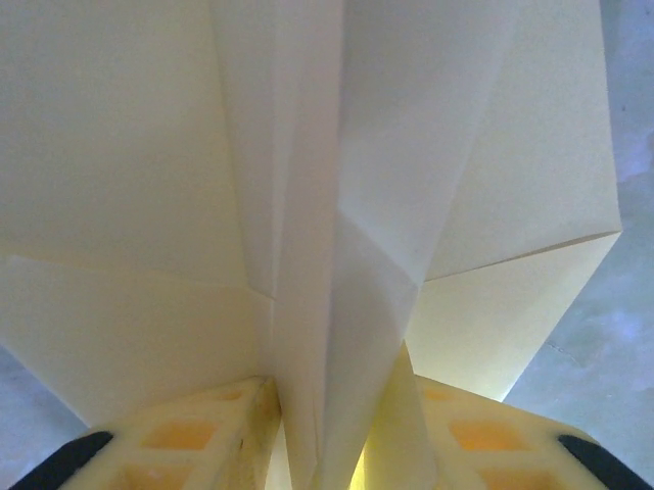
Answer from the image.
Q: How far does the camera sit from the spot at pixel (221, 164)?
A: About 3.2 inches.
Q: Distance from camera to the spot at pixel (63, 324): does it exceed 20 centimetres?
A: No.
